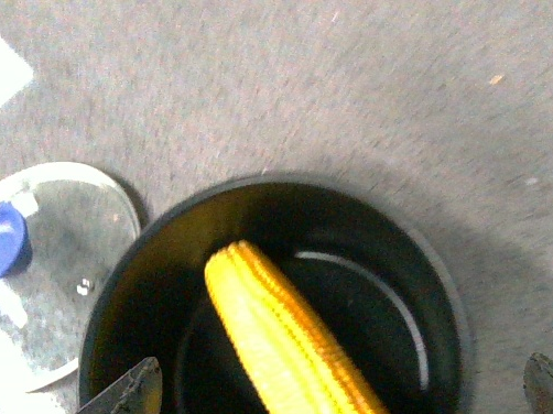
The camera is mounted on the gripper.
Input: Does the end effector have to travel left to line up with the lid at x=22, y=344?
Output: yes
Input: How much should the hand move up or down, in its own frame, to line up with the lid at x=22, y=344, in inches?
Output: down: 4.7 inches
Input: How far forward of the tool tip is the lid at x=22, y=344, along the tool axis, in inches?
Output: 5.9 inches
